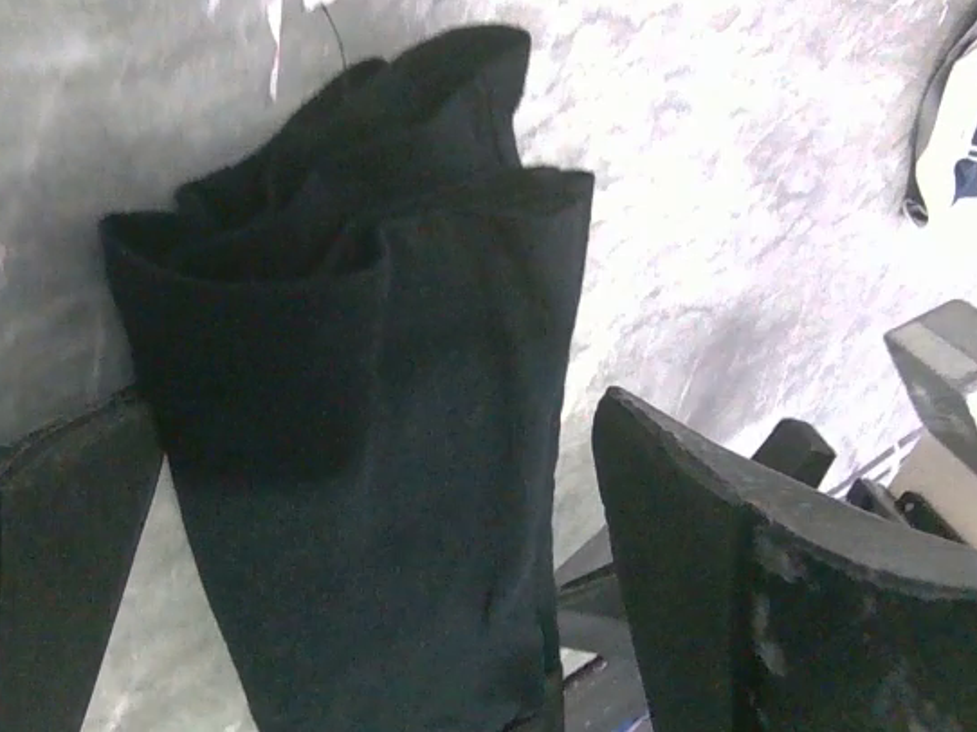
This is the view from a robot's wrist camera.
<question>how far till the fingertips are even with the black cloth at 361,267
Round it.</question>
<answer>approximately 2 cm</answer>
